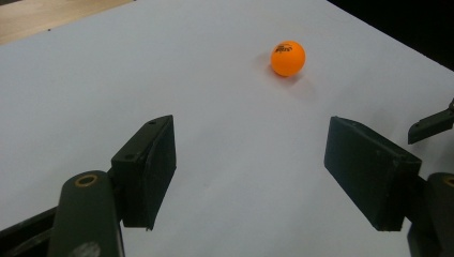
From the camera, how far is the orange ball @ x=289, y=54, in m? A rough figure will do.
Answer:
Around 0.26 metres.
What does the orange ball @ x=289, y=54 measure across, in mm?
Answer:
Just about 37 millimetres.
